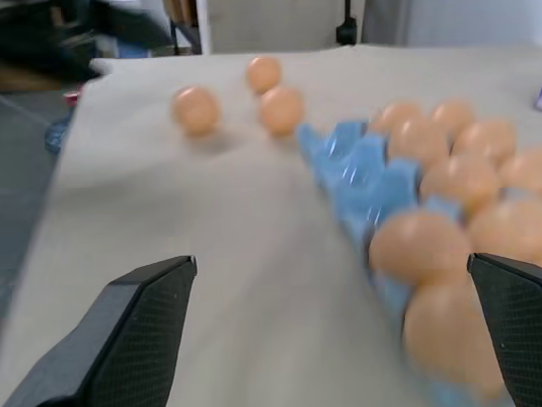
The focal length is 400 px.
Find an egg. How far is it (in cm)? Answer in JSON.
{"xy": [283, 104], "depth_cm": 35.7}
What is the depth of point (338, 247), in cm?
23.6
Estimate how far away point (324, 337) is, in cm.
18.1
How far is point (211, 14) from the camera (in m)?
1.012
